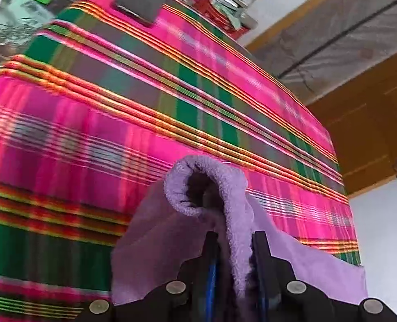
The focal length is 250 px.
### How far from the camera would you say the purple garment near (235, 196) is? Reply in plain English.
It's about 10.6cm away.

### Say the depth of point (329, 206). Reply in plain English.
Looks like 50.5cm.

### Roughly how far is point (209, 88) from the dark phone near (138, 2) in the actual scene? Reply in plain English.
~19.9cm

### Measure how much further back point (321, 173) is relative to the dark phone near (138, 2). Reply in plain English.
19.7cm, approximately.

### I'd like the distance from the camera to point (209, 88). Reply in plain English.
39.0cm, roughly.

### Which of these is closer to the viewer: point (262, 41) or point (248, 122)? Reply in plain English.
Going with point (248, 122).

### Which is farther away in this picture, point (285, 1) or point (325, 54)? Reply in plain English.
That would be point (325, 54).

